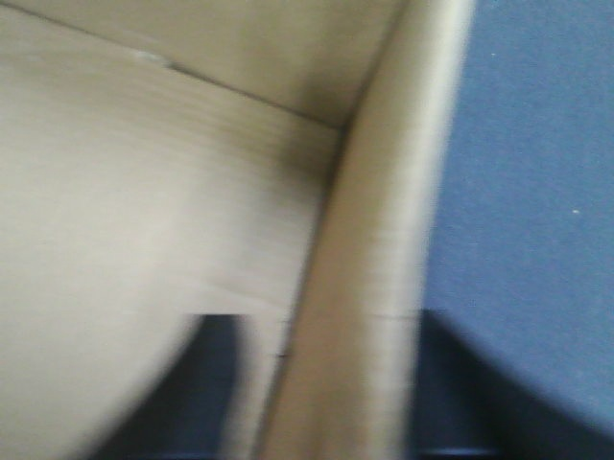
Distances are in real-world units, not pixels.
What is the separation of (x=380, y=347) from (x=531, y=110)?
0.297 metres

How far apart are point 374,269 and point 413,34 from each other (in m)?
0.074

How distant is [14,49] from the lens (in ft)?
0.923

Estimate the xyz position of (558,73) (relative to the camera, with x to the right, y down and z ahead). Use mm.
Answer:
(182, -101, 341)

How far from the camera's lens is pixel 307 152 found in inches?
11.12

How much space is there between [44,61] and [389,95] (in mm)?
233

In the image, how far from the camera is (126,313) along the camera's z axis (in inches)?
9.00

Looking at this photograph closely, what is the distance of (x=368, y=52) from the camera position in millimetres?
202

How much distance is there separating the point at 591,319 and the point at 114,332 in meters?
0.271

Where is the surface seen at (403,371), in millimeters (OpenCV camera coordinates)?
(18, 28, 85)

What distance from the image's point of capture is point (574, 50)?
1.153ft

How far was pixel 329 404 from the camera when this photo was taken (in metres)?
0.104

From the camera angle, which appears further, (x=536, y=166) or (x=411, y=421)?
(x=536, y=166)

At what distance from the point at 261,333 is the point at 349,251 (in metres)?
0.104

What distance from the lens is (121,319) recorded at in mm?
227

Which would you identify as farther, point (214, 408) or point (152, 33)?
point (152, 33)

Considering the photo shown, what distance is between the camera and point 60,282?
23.7 cm

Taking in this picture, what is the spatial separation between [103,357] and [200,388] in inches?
6.29

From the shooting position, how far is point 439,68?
0.356 feet

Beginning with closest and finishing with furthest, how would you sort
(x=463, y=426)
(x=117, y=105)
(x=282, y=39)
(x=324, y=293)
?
1. (x=463, y=426)
2. (x=324, y=293)
3. (x=282, y=39)
4. (x=117, y=105)

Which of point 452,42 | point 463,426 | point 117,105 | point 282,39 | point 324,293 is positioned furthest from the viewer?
point 117,105

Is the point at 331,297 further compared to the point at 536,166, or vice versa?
the point at 536,166

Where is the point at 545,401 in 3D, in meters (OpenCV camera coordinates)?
(0.037, 0.029, 0.073)
